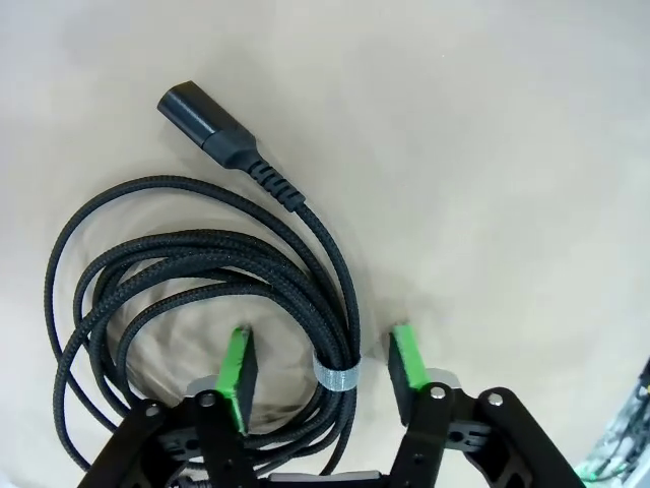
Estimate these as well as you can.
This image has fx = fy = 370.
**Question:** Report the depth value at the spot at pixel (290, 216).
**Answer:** 13.1 cm

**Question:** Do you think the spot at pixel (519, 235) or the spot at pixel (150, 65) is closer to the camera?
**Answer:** The spot at pixel (150, 65)

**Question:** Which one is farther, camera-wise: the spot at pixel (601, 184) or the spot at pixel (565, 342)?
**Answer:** The spot at pixel (565, 342)

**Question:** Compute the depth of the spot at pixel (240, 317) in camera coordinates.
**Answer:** 14.5 cm

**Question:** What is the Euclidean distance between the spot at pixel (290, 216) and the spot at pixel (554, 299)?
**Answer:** 12.5 cm

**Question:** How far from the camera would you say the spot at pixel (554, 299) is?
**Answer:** 14.8 cm

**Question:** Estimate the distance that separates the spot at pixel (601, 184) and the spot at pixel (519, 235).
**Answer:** 4.9 cm

